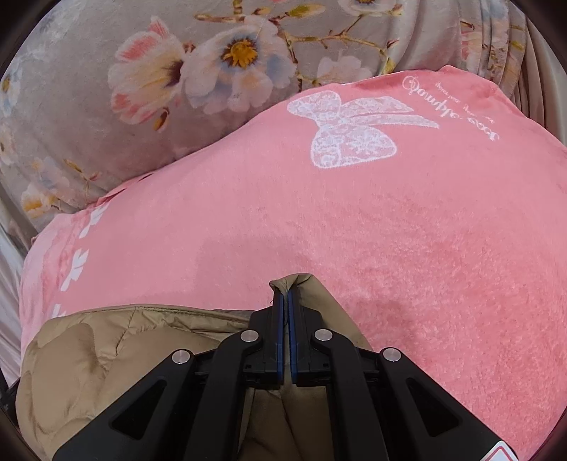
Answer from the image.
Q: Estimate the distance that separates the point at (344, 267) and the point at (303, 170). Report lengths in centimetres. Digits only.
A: 12.9
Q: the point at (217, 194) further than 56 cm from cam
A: No.
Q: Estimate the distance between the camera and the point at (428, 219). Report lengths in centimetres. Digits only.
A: 14.4
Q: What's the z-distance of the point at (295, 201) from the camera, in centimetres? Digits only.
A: 20.0
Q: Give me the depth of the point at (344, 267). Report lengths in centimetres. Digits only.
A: 14.2
